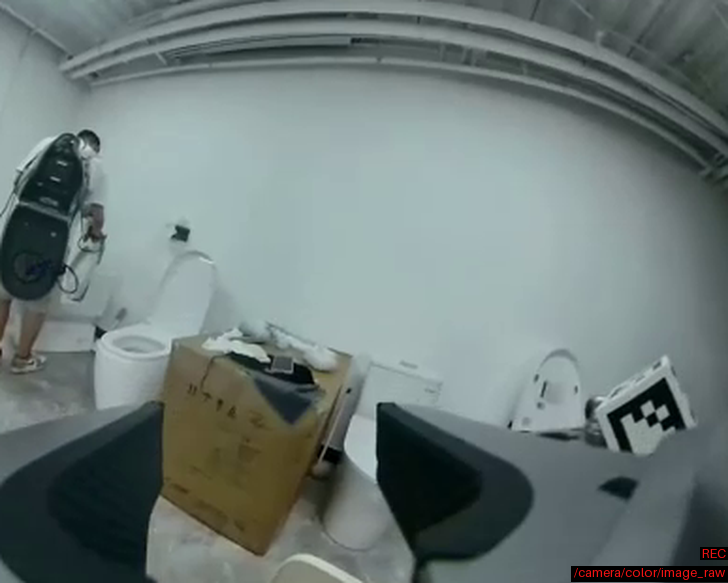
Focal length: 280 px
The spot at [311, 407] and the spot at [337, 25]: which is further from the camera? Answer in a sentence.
The spot at [337, 25] is more distant.
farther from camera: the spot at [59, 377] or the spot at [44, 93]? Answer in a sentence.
It's the spot at [44, 93].
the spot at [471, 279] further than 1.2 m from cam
yes
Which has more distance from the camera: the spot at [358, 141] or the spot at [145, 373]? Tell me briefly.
the spot at [358, 141]
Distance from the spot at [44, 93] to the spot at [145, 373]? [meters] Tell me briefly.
Roughly 3.15 m in a straight line.
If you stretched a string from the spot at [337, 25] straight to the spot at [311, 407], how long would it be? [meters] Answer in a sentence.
My estimate is 1.97 m.
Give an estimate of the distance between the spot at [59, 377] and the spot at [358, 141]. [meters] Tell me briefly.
~2.27 m
